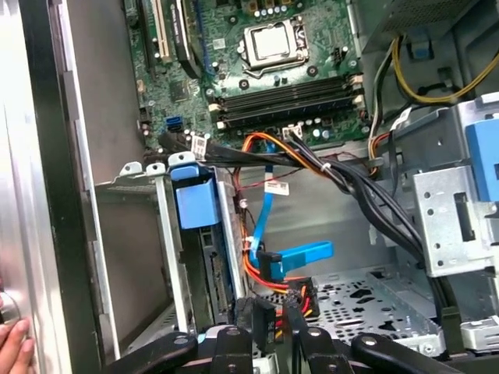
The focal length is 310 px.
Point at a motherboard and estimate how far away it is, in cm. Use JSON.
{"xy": [229, 69], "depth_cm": 33.7}
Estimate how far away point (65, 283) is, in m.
0.182
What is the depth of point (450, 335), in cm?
16.9
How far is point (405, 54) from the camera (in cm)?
33.2
